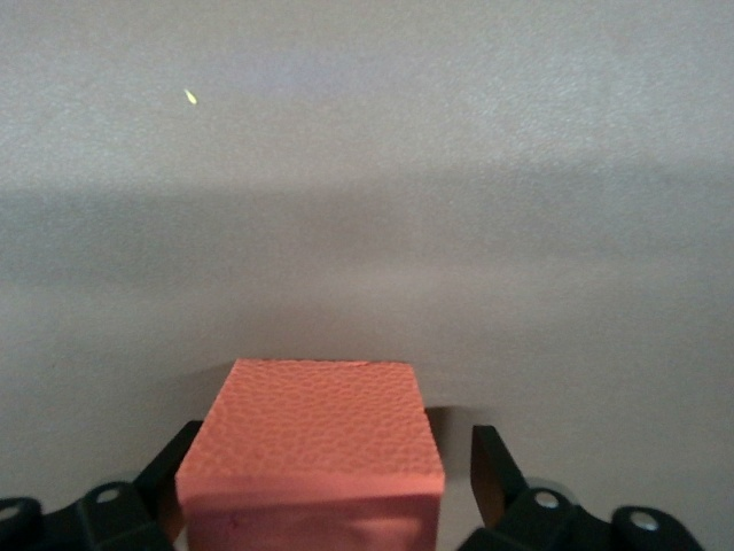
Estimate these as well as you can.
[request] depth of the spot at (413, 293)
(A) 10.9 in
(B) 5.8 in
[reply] (B)
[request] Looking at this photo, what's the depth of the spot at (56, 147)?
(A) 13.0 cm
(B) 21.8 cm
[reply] (A)
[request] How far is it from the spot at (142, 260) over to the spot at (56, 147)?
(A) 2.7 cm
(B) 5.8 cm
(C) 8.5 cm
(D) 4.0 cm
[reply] (D)
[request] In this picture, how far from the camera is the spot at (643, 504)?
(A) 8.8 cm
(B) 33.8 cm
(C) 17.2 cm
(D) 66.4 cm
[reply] (C)
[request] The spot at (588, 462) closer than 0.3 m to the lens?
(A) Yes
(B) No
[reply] (A)
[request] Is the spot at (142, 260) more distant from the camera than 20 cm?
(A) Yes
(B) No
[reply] (B)
